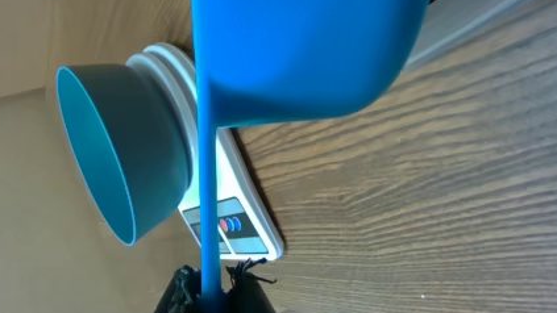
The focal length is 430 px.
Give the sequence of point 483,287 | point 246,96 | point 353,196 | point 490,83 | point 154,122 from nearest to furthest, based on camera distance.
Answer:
point 246,96
point 490,83
point 483,287
point 353,196
point 154,122

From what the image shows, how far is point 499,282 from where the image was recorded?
0.723 ft

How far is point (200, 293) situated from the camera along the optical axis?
0.077m

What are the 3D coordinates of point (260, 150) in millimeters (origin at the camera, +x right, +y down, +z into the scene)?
(-16, -5, 341)

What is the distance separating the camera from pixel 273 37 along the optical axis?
82 millimetres

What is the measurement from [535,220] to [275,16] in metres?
0.166

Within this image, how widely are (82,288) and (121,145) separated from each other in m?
0.877

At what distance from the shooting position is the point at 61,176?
103.4cm

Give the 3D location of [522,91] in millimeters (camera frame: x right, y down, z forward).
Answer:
(96, -26, 180)

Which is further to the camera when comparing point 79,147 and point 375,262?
point 79,147

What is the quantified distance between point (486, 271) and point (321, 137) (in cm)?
11.5

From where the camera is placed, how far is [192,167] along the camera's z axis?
0.359 meters

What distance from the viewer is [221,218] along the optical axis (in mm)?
399

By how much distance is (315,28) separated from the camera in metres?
0.083

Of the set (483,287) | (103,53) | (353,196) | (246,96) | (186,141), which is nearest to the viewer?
(246,96)

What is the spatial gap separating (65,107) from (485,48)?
36.5cm

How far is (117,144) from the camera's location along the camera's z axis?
294mm

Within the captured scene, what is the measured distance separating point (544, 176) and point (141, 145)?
24.2 cm

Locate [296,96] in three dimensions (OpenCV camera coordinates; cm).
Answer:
(0.3, -1.2, 8.6)

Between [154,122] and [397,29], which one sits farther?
[154,122]

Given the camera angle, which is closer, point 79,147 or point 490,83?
point 490,83

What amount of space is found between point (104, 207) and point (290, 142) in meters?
0.222

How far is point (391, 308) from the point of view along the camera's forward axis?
288 millimetres
